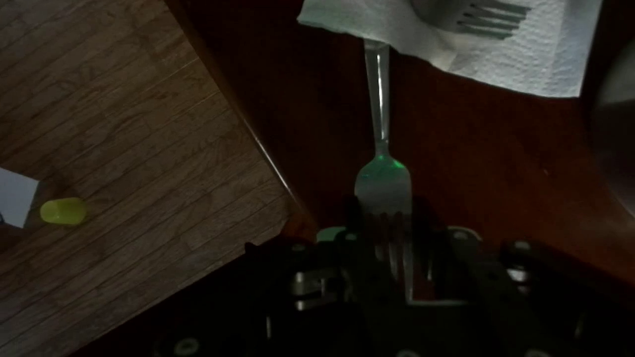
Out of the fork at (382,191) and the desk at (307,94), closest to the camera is the fork.
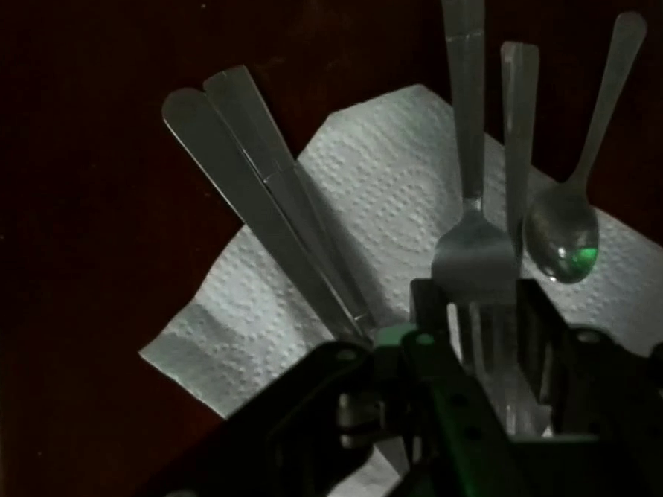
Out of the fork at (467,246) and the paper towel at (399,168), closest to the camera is the fork.
